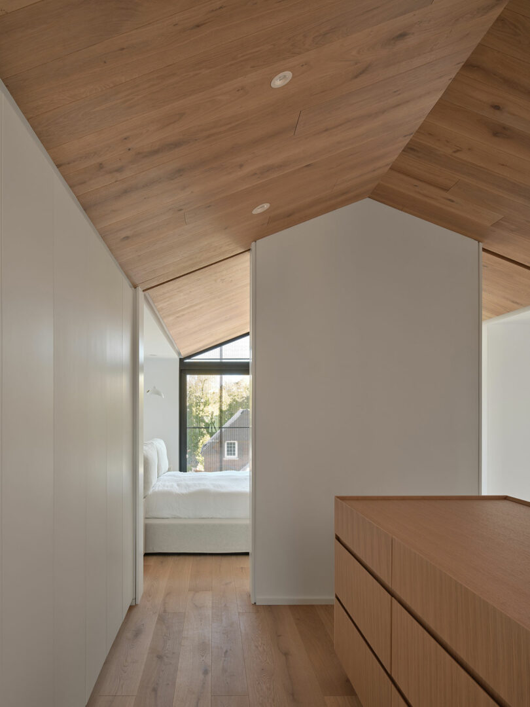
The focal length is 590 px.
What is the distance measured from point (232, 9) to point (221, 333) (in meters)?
6.93

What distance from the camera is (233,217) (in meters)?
3.50

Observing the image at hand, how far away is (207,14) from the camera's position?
5.24ft

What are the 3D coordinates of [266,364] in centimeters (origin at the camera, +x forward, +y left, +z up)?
(427, -1, -8)

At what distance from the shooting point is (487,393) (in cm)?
604

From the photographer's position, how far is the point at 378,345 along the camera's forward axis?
4.30 m

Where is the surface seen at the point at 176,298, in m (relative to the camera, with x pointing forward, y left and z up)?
(5.20, 0.78, 0.49)

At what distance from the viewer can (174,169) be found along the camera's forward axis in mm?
2441

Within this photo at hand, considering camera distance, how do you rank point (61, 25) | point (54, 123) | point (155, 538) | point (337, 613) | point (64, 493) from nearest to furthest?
point (61, 25) < point (54, 123) < point (64, 493) < point (337, 613) < point (155, 538)

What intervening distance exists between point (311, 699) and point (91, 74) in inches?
107

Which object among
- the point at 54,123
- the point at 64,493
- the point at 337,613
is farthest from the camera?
the point at 337,613

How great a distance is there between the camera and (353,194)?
418cm

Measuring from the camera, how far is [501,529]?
7.02 ft

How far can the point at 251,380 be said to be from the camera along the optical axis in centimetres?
433

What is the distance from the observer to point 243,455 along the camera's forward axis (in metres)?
9.64

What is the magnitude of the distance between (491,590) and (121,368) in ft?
8.45

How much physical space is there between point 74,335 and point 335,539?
169cm

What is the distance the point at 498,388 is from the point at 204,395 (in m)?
4.95

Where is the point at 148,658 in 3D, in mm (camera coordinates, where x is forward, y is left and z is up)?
(3199, 630, -1653)

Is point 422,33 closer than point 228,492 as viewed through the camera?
Yes

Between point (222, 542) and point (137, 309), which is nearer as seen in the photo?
point (137, 309)

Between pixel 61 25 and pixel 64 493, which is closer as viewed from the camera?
pixel 61 25

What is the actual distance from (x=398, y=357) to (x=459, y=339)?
18.2 inches
